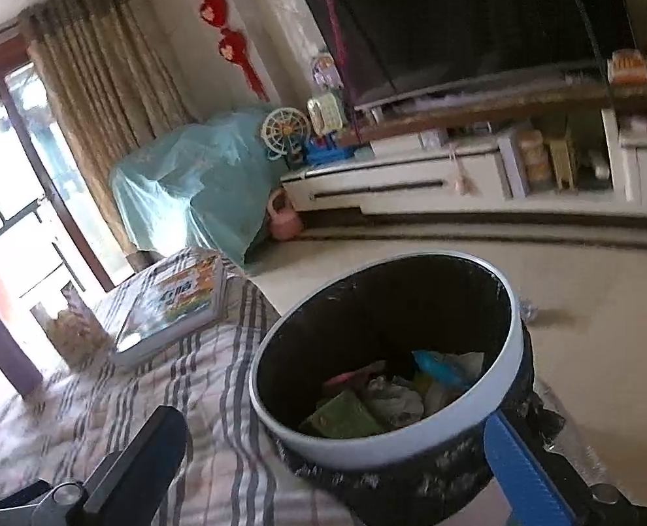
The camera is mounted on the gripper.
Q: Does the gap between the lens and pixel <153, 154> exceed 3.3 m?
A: No.
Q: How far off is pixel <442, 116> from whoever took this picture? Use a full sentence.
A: The estimated depth of pixel <442, 116> from the camera is 1.29 m.
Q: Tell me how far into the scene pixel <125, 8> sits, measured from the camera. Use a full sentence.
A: The camera is separated from pixel <125, 8> by 2.27 m.
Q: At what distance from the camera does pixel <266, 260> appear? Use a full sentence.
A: The picture puts pixel <266, 260> at a depth of 2.02 m.
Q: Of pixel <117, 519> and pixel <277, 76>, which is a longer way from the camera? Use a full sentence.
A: Given pixel <117, 519> and pixel <277, 76>, the farther one from the lens is pixel <277, 76>.
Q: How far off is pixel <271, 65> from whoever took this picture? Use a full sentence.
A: Pixel <271, 65> has a depth from the camera of 2.03 m.
